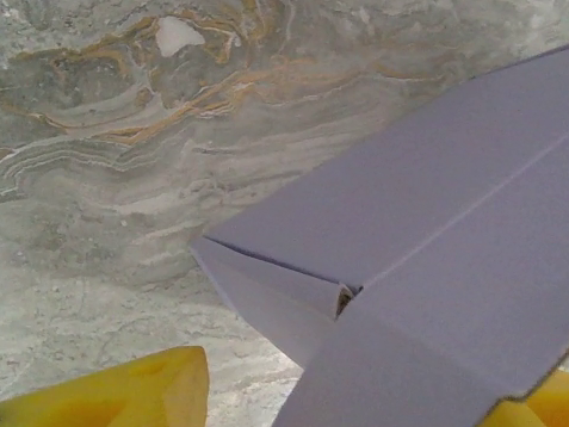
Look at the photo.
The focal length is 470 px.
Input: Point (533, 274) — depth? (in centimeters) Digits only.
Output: 7.6
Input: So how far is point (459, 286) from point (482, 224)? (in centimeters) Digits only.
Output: 2.0
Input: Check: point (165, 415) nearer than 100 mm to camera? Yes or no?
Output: Yes
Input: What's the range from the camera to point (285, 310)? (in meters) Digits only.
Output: 0.123
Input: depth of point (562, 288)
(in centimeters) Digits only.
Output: 7.1
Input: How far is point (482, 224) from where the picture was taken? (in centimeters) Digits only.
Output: 9.6
